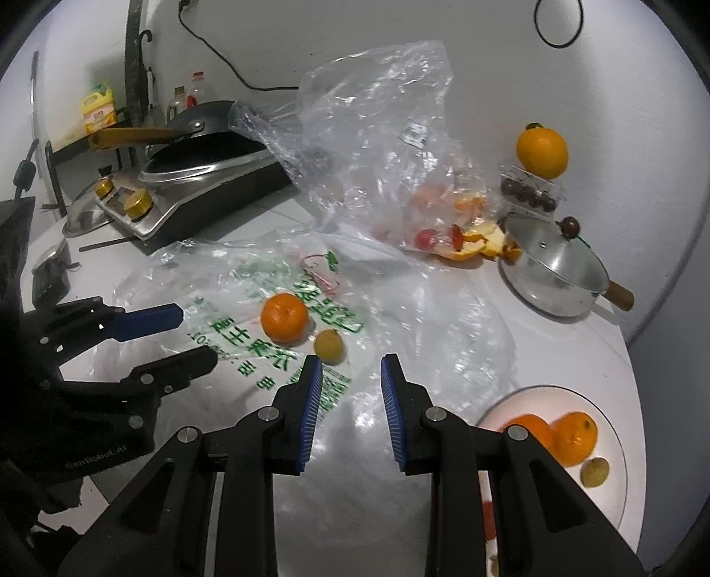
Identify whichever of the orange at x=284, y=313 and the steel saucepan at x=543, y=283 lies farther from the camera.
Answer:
the steel saucepan
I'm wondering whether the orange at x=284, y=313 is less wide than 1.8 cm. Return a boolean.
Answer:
false
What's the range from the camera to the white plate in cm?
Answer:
approximately 16.2 cm
